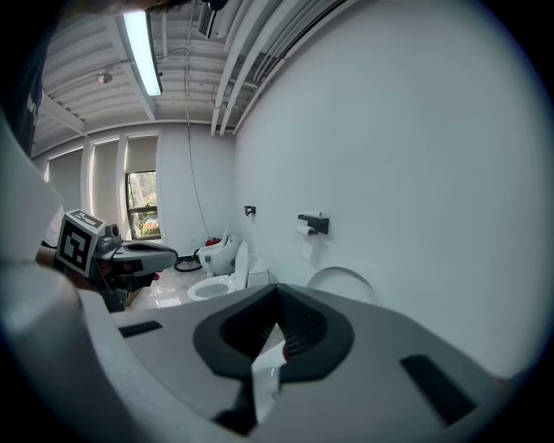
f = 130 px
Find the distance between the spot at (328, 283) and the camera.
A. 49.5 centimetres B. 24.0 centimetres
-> A.
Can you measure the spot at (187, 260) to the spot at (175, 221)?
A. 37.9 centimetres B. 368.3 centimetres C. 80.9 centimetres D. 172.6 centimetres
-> C.
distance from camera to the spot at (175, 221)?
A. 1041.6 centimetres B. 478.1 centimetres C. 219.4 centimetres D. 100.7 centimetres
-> C.
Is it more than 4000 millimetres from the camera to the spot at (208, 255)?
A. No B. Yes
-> A.
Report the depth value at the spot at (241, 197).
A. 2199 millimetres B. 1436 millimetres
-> A.
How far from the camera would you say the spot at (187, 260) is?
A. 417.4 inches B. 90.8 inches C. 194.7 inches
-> B.
